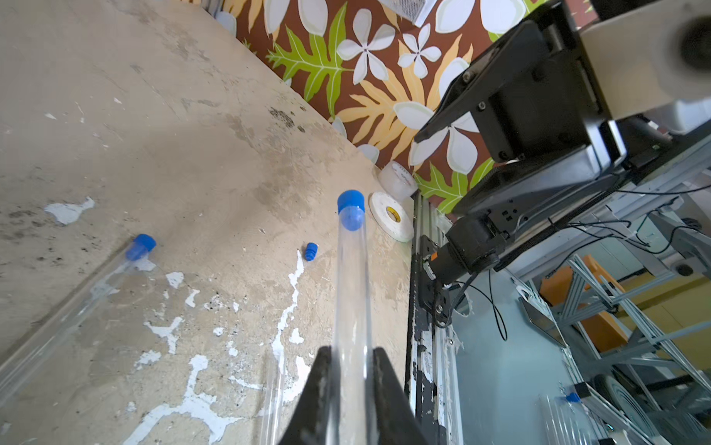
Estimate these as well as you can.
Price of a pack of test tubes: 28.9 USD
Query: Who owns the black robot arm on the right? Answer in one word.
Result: Unknown
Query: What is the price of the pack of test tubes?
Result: The pack of test tubes costs 28.9 USD.
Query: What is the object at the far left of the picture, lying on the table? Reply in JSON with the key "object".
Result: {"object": "clear tube with a blue cap"}
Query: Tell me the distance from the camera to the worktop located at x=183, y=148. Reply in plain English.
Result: About 32.6 cm.
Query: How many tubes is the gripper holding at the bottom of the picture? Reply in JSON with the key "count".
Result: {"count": 1}
